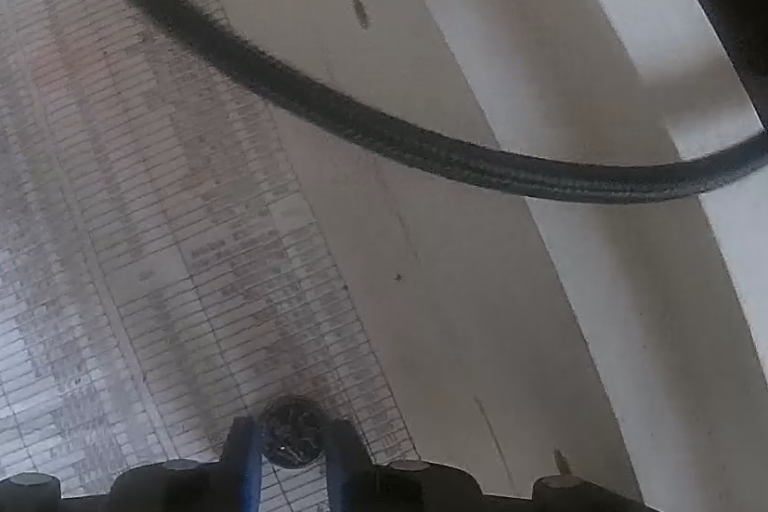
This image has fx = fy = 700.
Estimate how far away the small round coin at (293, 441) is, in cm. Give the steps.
Real size ≈ 1.8 cm
Endpoints: (293, 394), (293, 469)
Size in the image = 469 - 394 = 75 px
Depth = focal length × real size / size in the image = 700 × 1.8 / 75 = 16.8 cm
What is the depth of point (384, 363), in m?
0.160
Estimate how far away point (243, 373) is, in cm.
16.3
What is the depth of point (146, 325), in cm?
16.5
